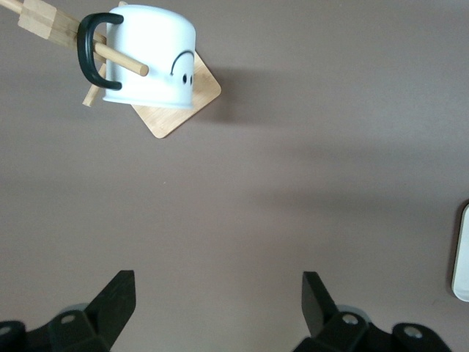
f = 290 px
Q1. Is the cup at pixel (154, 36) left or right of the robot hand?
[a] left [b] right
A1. [a]

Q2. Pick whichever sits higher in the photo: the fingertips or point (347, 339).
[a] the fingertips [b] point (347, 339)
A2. [a]

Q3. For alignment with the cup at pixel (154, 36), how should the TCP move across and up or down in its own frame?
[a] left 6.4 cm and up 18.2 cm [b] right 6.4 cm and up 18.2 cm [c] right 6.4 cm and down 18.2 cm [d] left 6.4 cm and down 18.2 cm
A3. [a]

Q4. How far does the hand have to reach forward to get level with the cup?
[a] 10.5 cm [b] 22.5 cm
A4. [a]

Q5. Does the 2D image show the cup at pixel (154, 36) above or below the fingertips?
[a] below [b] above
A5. [b]

